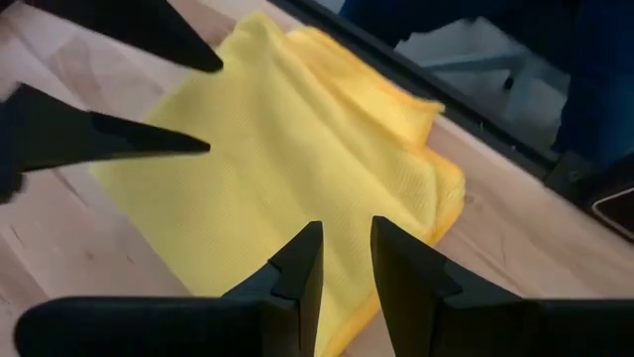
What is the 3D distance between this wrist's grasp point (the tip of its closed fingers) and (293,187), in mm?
57

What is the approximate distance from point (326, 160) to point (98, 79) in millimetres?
183

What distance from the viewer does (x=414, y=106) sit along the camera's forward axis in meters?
0.176

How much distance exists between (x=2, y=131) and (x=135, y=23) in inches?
2.90

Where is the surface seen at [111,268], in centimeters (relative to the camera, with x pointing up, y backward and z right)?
(-4.9, -18.0, -11.8)

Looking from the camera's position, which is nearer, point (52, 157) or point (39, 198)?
point (52, 157)

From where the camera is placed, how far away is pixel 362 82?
17.8cm

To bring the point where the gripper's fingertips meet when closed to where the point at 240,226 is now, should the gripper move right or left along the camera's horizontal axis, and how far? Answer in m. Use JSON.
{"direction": "left", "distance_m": 0.050}

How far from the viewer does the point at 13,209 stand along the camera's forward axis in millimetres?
197

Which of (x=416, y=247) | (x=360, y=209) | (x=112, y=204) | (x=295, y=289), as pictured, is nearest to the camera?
(x=295, y=289)

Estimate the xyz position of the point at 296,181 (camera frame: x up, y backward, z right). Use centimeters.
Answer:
(0.0, -15.9, -1.1)

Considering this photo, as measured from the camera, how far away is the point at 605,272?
15.4 centimetres

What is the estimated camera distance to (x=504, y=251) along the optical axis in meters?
0.162

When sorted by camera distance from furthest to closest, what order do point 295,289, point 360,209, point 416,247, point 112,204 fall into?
point 112,204, point 360,209, point 416,247, point 295,289

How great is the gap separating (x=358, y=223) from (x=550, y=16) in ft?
2.235

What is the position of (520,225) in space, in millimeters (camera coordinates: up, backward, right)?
(-23, -165, 104)

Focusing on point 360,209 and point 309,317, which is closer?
point 309,317

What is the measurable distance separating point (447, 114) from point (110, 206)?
209 mm

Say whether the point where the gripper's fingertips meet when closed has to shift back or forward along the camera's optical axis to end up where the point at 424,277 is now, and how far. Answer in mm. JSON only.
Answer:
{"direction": "back", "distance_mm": 43}

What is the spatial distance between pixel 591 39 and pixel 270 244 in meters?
0.624

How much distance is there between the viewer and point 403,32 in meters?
0.667

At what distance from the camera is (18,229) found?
0.632 feet

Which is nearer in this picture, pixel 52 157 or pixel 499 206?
pixel 52 157

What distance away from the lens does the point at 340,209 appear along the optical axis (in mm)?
151

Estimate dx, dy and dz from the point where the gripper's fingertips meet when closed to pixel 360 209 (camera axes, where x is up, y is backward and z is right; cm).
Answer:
(0.6, -4.0, 0.9)

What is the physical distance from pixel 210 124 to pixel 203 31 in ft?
0.323

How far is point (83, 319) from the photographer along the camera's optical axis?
34 millimetres
